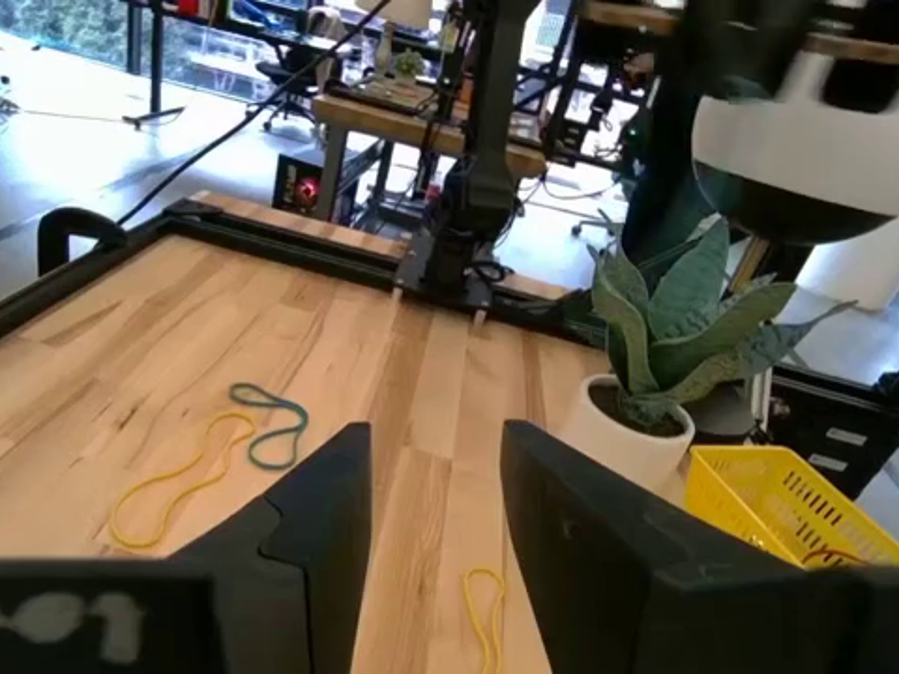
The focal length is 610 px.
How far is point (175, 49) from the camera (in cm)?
460.9
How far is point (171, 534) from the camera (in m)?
0.385
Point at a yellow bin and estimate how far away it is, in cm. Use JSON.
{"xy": [793, 512], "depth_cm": 51.6}
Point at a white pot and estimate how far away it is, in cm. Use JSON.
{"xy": [639, 455], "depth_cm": 49.0}
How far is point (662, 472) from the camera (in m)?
0.508
